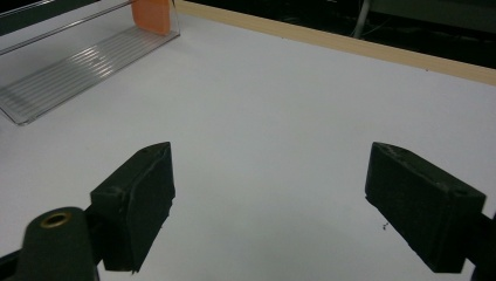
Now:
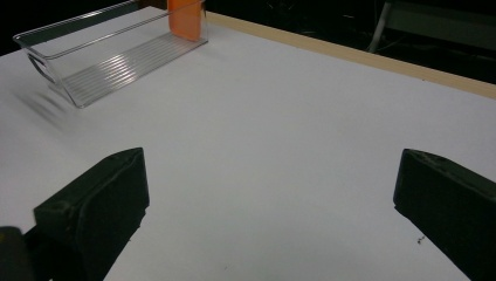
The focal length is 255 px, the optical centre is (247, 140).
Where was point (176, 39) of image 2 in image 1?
[142, 33]
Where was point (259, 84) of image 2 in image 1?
[240, 83]
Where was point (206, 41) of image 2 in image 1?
[178, 35]
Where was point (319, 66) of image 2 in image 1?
[308, 58]
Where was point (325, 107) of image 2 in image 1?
[318, 107]
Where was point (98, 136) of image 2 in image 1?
[46, 159]
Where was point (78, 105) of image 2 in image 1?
[20, 123]
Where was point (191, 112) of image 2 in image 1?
[161, 122]
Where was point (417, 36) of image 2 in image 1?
[401, 19]
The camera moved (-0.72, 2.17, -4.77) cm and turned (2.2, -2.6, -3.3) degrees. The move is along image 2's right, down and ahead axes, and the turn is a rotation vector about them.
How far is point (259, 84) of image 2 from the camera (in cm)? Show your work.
In image 1: (240, 83)
Lens distortion: small
Without the rotation = (240, 83) rotated by (-2.2, 2.6, 3.3) degrees = (255, 93)
Shift in y = 93 - 84 = 9 px, too small to triangulate
Depth by eye ~ 36.4 cm
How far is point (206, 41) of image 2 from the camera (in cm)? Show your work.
In image 1: (178, 35)
Lens distortion: small
Without the rotation = (178, 35) rotated by (-2.2, 2.6, 3.3) degrees = (197, 44)
Shift in x = 197 - 206 = -9 px, too small to triangulate
Depth by eye ~ 46.4 cm
